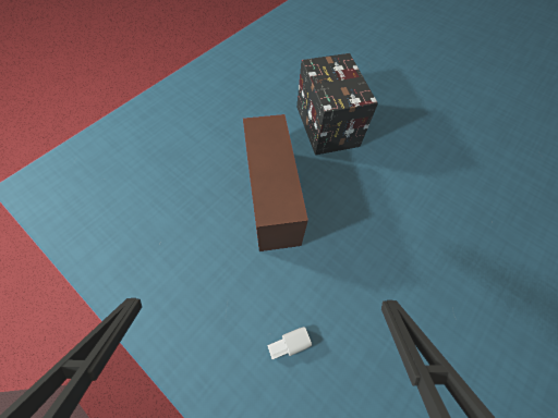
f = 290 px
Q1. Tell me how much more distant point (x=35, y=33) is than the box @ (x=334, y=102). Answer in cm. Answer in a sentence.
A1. Compared with the box @ (x=334, y=102), point (x=35, y=33) is farther from the lens by 111.5 centimetres.

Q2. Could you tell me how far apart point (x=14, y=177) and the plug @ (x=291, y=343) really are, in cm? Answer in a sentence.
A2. The actual distance between point (x=14, y=177) and the plug @ (x=291, y=343) is close to 36.3 centimetres.

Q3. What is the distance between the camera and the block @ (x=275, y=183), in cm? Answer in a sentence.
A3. The z-distance from the camera to the block @ (x=275, y=183) is 27.0 centimetres.

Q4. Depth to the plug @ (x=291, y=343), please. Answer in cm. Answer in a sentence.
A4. The estimated depth of the plug @ (x=291, y=343) from the camera is 25.5 centimetres.

